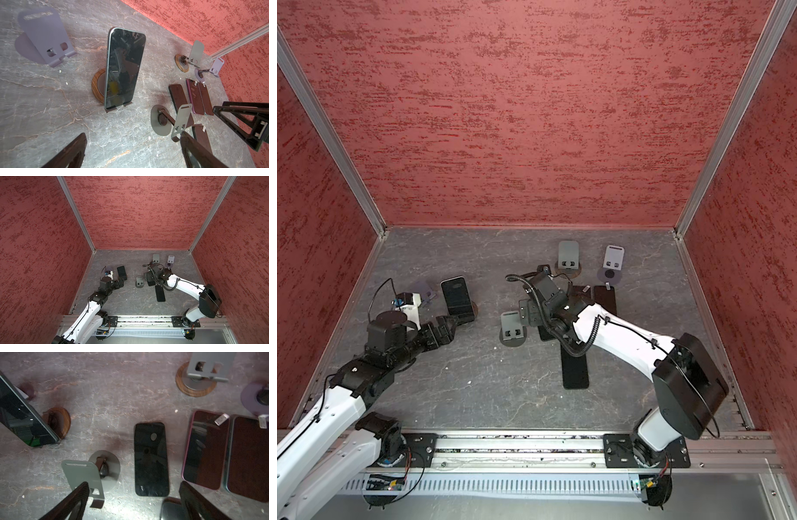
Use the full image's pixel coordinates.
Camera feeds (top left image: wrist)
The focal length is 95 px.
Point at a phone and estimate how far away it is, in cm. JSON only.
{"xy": [123, 68], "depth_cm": 17.3}
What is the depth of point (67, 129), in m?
0.18
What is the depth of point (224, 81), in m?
0.69
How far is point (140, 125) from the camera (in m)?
0.25
